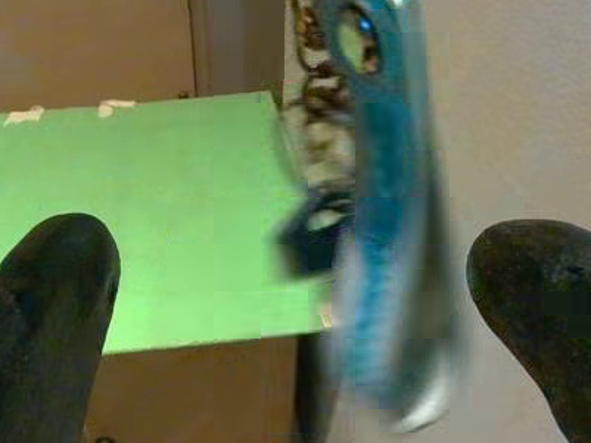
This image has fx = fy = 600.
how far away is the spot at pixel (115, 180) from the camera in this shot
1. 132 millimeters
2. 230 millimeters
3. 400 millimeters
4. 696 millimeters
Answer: 4. 696 millimeters
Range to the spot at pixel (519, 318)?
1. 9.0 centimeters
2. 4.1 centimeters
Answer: 1. 9.0 centimeters
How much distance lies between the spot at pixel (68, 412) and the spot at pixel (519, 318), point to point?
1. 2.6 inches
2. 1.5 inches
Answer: 1. 2.6 inches
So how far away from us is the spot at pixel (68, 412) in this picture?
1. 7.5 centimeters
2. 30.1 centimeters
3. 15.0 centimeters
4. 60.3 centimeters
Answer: 1. 7.5 centimeters
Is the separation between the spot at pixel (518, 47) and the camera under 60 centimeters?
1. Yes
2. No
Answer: 1. Yes
